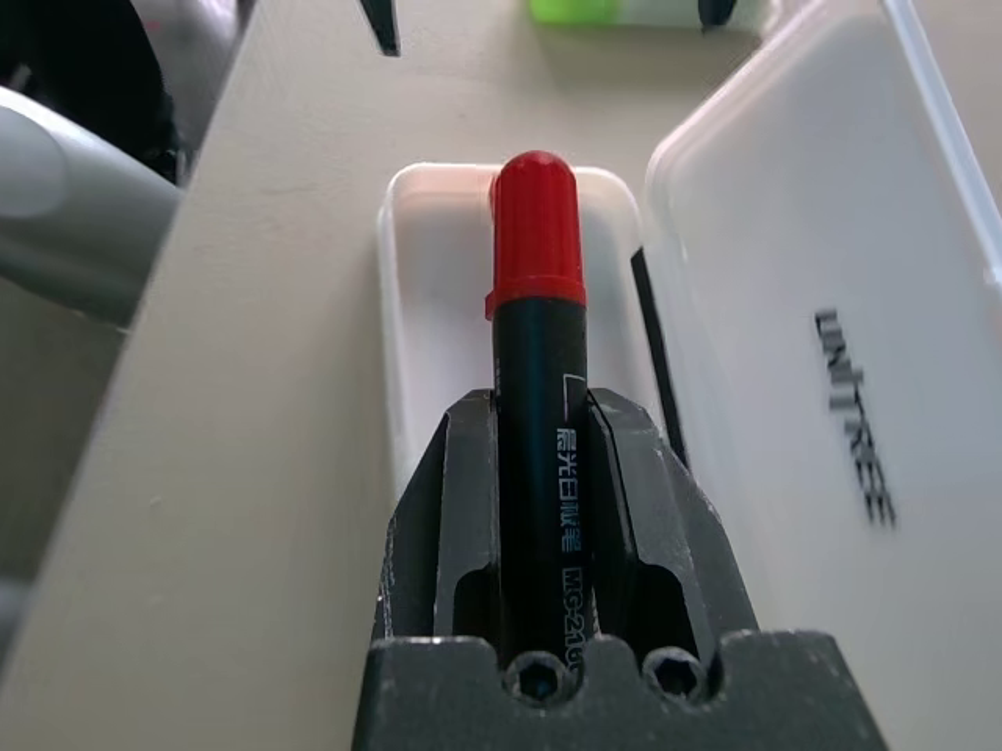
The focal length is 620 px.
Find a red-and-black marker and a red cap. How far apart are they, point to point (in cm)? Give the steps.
Red-and-black marker: pixel (537, 298), depth ~ 11.8 cm
Red cap: pixel (534, 194), depth ~ 12.4 cm
Gap across the image ~ 2.1 cm
Depth gap = 12.4 - 11.8 = 0.6 cm
Total distance = sqrt(gap across the image**2 + depth gap**2) = sqrt(2.1**2 + 0.6**2) = 2.2 cm
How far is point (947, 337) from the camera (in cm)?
12.1
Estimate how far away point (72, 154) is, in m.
0.319
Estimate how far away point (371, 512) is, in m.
0.175
